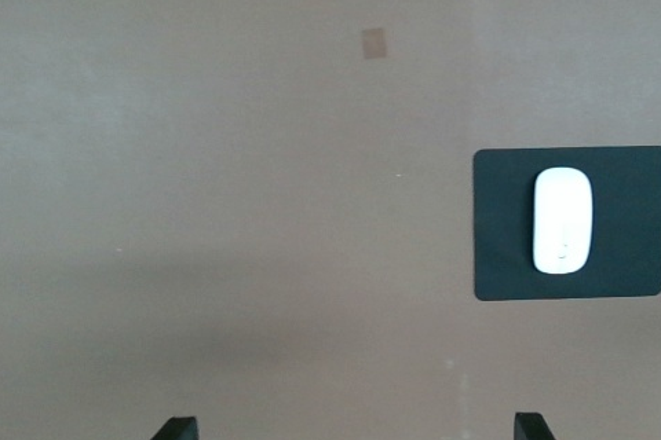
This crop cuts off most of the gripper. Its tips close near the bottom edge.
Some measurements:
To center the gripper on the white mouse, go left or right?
Hmm, right.

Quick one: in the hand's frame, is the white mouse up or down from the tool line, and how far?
Should be 3.0 centimetres up.

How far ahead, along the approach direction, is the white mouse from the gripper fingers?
The white mouse: 40.2 centimetres.

